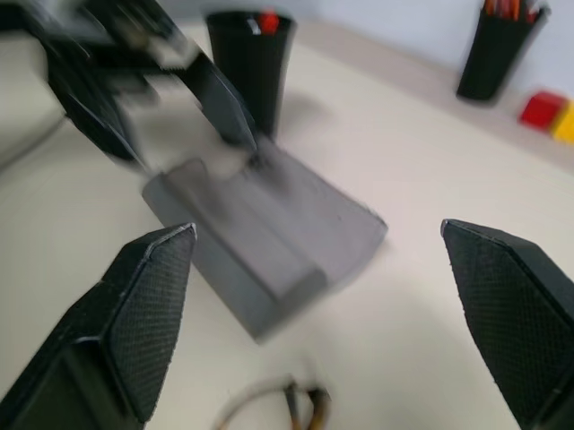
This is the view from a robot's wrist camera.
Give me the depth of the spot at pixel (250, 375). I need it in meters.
approx. 0.19 meters

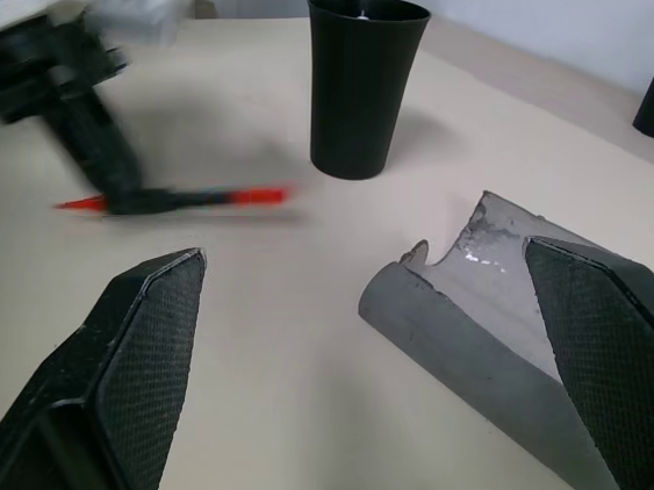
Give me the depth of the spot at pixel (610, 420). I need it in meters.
approx. 0.07 meters

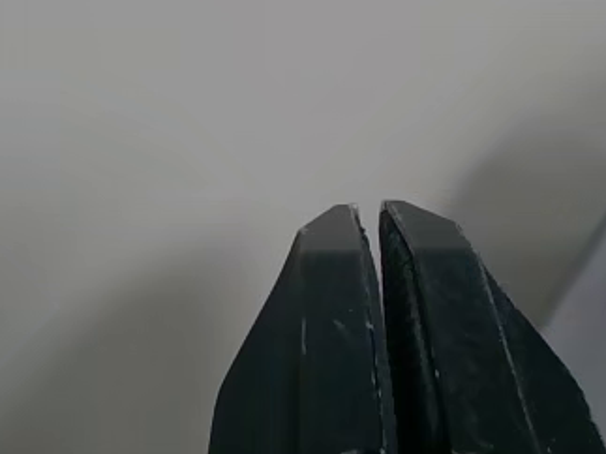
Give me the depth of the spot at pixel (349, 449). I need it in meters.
approx. 0.06 meters

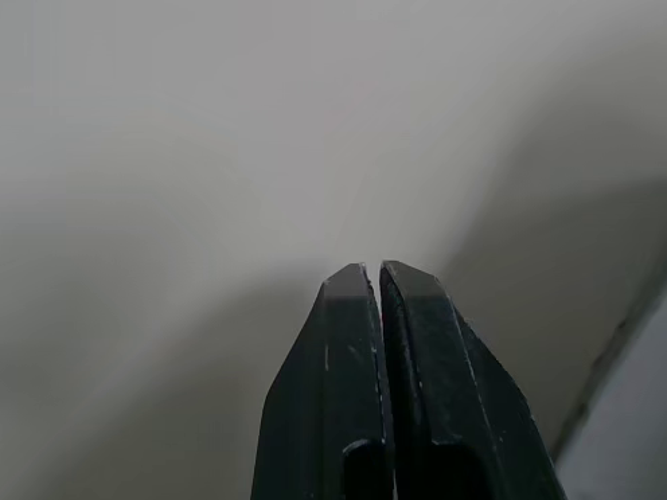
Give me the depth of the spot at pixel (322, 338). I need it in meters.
approx. 0.07 meters

